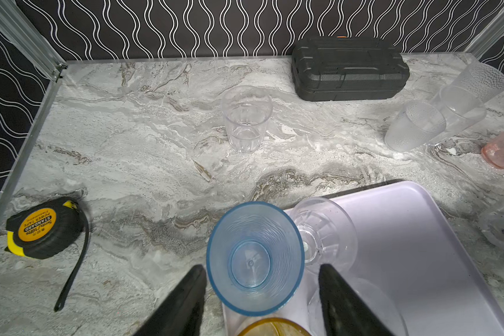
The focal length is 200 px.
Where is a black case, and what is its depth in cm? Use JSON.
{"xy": [341, 68], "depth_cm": 41.1}
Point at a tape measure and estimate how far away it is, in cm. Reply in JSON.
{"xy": [43, 229], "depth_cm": 25.2}
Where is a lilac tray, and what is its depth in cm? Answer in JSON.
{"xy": [412, 257], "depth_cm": 31.0}
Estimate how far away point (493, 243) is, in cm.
33.2
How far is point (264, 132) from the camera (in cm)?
39.6
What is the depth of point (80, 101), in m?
0.394
